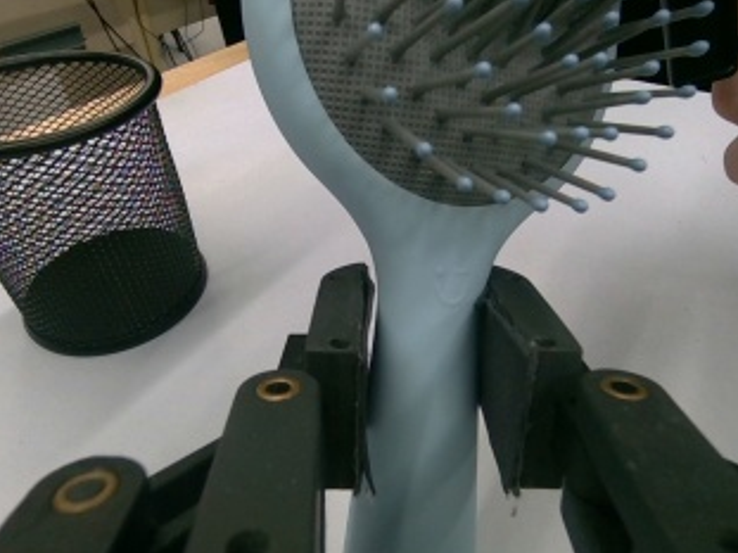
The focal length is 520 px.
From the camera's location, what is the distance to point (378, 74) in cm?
7.3

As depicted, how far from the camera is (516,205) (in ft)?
0.280

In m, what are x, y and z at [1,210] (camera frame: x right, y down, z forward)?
(-0.123, -0.022, 0.171)

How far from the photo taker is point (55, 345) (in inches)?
8.54

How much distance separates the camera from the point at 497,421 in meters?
0.085

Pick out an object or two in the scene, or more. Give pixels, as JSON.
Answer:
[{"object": "mesh cup", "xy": [43, 195]}]

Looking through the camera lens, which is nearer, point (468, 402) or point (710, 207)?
point (468, 402)

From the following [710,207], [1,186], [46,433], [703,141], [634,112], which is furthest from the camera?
[634,112]

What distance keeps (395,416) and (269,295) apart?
0.164 meters

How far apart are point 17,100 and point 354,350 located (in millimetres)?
207

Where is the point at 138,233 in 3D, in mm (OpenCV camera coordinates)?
(-89, -17, 199)

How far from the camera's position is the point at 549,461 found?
7.9cm

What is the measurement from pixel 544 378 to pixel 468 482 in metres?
0.027

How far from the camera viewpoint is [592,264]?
0.826ft

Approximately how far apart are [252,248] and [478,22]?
21.7 centimetres

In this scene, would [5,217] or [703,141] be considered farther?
[703,141]

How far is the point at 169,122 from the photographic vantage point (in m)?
0.383

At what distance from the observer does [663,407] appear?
6.6 cm
